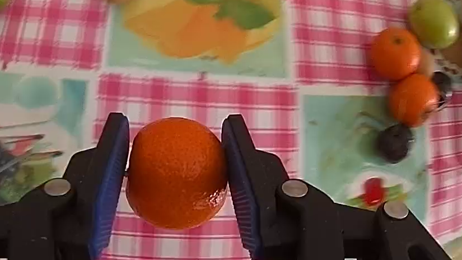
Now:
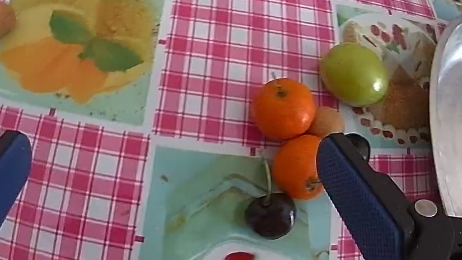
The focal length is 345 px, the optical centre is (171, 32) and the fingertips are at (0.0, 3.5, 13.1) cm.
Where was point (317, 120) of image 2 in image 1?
[420, 62]
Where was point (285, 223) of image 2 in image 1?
[407, 147]
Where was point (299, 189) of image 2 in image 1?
[416, 118]
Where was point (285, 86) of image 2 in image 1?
[399, 35]
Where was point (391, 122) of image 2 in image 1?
[456, 62]
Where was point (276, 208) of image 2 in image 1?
[403, 136]
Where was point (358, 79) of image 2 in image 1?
[442, 27]
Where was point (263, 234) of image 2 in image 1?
[392, 159]
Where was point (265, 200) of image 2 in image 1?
[394, 130]
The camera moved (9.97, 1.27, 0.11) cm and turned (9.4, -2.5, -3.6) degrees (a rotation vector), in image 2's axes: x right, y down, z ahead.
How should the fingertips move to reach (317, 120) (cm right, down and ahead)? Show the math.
Match in image 1: (420, 62)
Lens distortion: too large to triangulate
Depth ≈ 18.9 cm
Right of the camera ≈ 8.7 cm
Down from the camera ≈ 5.3 cm
Offset = (right, down, depth) − fingertips = (8.7, 5.3, 18.9) − (0.0, 3.5, 13.1) = (8.7, 1.8, 5.8) cm
Between the fingers? no
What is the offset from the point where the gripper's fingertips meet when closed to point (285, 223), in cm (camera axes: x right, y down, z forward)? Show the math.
Match in image 1: (407, 147)
Lens distortion: too large to triangulate
Depth ≈ 16.0 cm
Right of the camera ≈ 6.2 cm
Down from the camera ≈ 10.4 cm
Offset = (right, down, depth) − fingertips = (6.2, 10.4, 16.0) − (0.0, 3.5, 13.1) = (6.2, 6.9, 2.9) cm
Between the fingers? no
